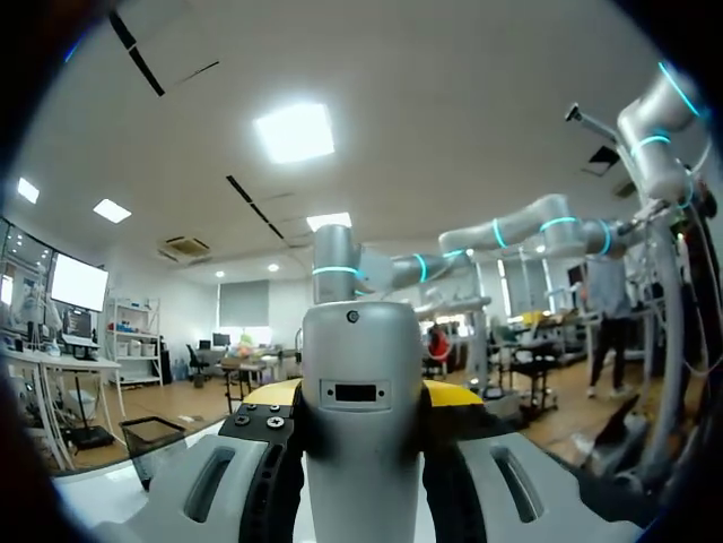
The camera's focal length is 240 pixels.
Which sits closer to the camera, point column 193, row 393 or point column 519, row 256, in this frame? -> Point column 193, row 393.
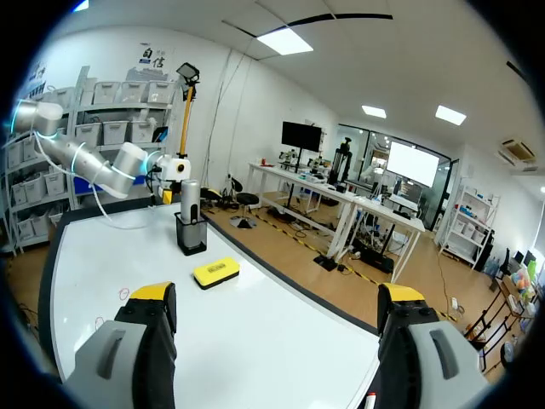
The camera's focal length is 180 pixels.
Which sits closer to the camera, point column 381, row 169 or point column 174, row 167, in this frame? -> Point column 174, row 167.
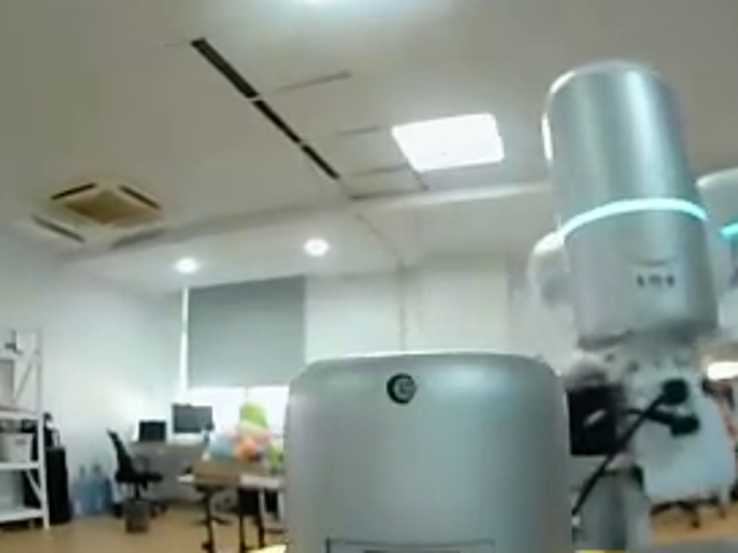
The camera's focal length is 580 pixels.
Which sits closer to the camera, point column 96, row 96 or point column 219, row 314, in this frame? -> Point column 96, row 96.
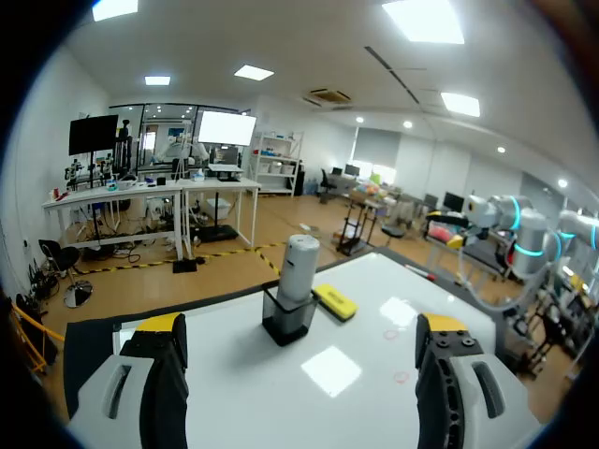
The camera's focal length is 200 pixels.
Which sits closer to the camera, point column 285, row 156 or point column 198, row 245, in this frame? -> Point column 198, row 245.
